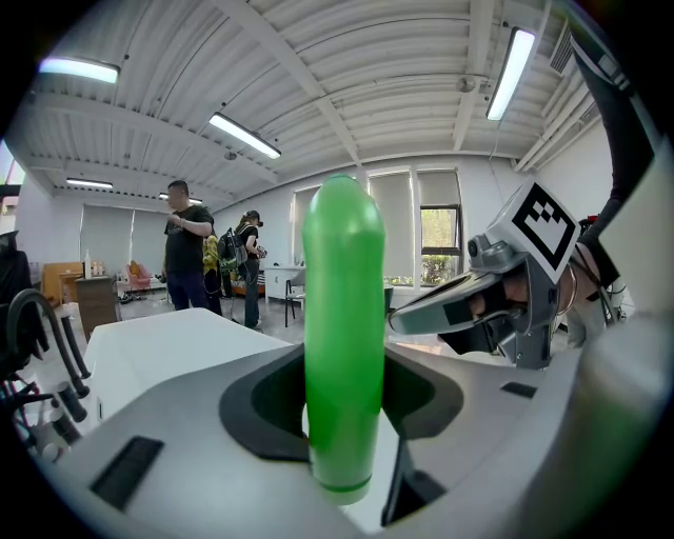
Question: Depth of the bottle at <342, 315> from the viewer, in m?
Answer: 0.069 m.

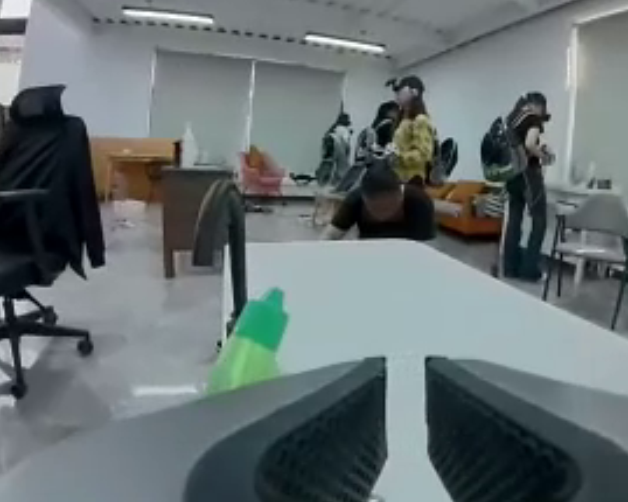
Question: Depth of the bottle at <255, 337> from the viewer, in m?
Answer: 0.228 m.

